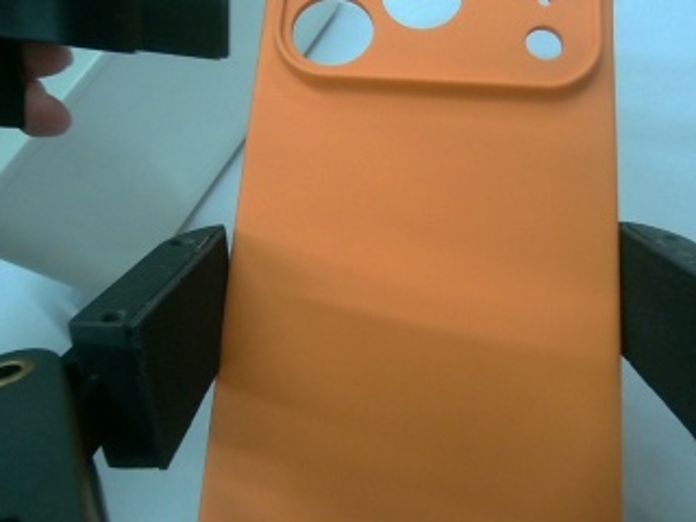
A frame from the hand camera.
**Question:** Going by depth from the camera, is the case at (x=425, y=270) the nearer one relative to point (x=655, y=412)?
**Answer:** yes

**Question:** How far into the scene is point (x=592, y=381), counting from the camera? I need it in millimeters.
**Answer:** 76 millimeters

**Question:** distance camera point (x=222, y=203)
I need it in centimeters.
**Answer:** 29.9 centimeters

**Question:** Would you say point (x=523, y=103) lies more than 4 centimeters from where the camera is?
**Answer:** yes

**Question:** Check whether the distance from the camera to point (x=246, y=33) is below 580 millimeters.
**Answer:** yes

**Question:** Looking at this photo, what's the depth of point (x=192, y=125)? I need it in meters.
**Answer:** 0.284 meters

